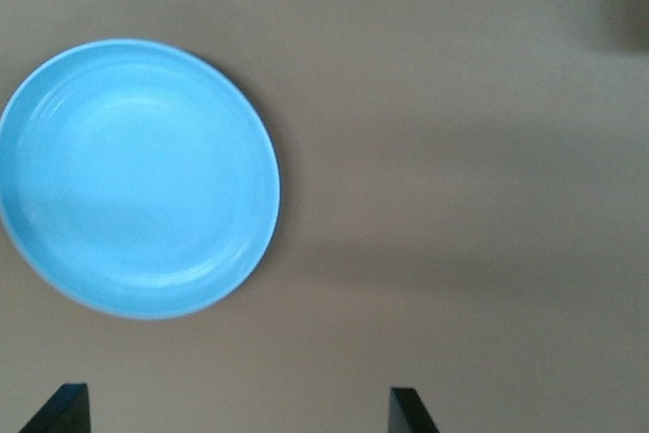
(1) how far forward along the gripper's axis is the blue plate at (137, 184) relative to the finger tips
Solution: 8.4 inches
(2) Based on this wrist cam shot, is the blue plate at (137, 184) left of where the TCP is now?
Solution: yes
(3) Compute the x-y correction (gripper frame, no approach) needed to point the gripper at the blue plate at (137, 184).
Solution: left: 3.5 inches; up: 2.2 inches
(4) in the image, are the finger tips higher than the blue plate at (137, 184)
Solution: no
